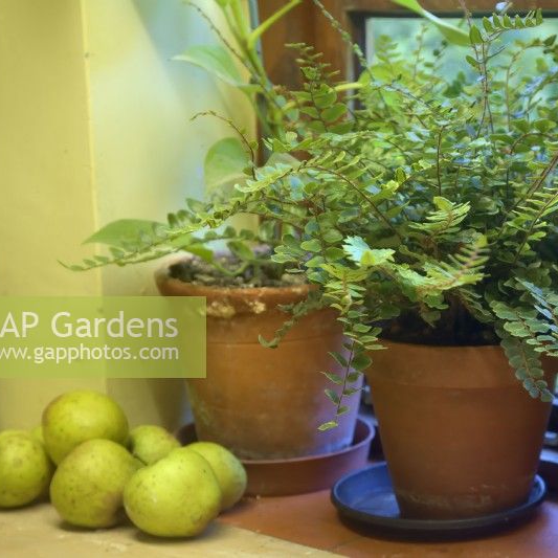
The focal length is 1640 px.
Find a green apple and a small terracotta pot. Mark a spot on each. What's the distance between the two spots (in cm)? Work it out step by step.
Green apple: pixel (174, 495), depth ~ 119.4 cm
Small terracotta pot: pixel (263, 375), depth ~ 130.1 cm
Difference in the image plane ~ 9.9 cm
Depth difference = 130.1 - 119.4 = 10.7 cm
Distance = sqrt(difference in the image plane**2 + depth difference**2) = sqrt(9.9**2 + 10.7**2) = 14.6 cm
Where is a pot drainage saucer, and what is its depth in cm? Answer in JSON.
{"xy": [385, 515], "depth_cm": 124.9}
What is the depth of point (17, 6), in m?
1.342
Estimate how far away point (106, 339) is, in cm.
133.9
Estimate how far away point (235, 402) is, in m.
1.313
